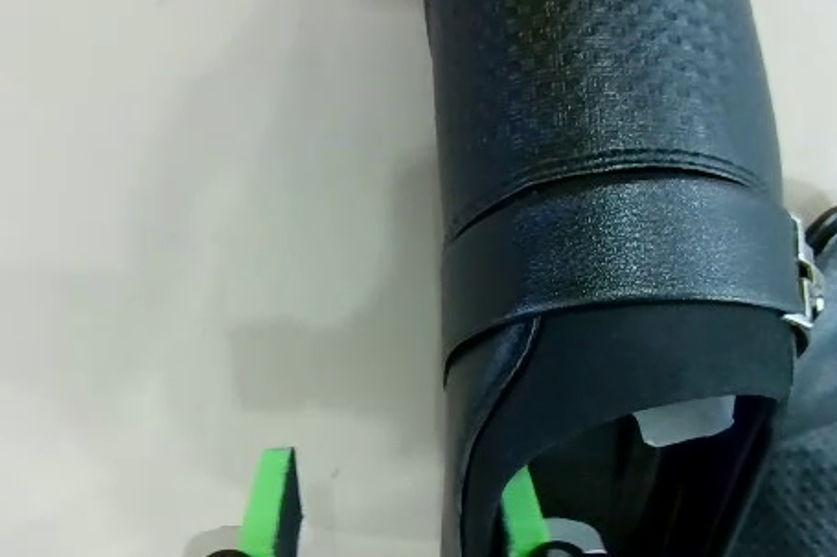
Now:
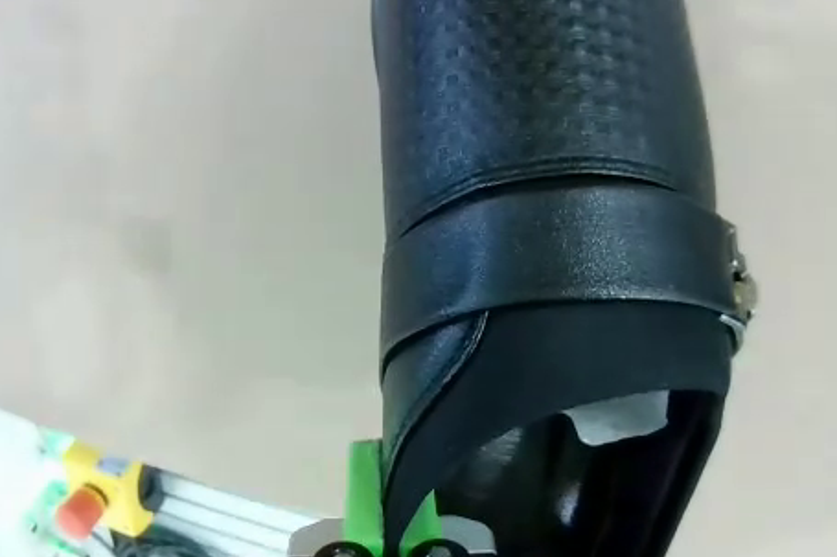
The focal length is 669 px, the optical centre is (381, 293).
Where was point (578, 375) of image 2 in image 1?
on the gripper
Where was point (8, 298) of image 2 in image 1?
out of view
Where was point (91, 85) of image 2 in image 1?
out of view
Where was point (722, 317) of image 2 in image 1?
on the gripper
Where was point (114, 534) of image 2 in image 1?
out of view
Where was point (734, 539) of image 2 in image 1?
out of view
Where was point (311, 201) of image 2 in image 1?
out of view
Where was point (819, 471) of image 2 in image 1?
out of view
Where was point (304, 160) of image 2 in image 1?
out of view
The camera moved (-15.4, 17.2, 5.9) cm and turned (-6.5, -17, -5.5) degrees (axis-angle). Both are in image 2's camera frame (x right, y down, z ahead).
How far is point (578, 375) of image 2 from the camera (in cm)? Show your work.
Same point in image 1: it moves with the camera, so can't triangulate
Depth: about 9.4 cm
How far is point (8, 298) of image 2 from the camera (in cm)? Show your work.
Same point in image 1: out of view, so can't triangulate
Depth: about 36.2 cm
